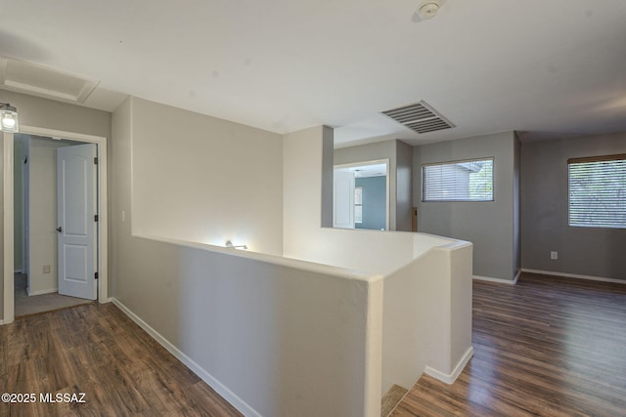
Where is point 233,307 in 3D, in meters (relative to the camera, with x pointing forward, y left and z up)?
(1.72, 0.49, -0.61)

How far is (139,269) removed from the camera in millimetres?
2863

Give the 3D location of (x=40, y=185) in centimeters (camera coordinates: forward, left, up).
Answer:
(395, 386, 33)

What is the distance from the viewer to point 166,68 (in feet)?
8.17

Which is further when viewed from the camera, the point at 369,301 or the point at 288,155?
the point at 288,155

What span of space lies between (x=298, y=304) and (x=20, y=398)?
2064 millimetres

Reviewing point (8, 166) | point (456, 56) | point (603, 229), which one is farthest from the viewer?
point (603, 229)

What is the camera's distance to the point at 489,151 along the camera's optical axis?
4680 millimetres

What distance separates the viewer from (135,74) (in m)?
2.60

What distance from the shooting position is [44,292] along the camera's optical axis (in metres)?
3.93

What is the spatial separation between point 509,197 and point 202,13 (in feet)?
15.9

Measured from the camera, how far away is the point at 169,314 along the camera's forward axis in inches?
93.5

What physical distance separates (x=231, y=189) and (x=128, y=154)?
1.30m

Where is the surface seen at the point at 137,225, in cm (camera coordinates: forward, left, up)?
(310, 195, -18)

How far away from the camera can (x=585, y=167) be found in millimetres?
4742

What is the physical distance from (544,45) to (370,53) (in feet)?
4.19

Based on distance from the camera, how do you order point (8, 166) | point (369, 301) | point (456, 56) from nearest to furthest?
1. point (369, 301)
2. point (456, 56)
3. point (8, 166)

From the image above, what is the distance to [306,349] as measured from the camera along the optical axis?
132 centimetres

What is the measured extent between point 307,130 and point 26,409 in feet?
13.1

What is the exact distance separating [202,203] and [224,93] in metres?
1.45

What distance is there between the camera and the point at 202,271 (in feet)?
6.49

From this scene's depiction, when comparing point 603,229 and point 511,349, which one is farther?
point 603,229

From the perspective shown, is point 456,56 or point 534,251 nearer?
point 456,56
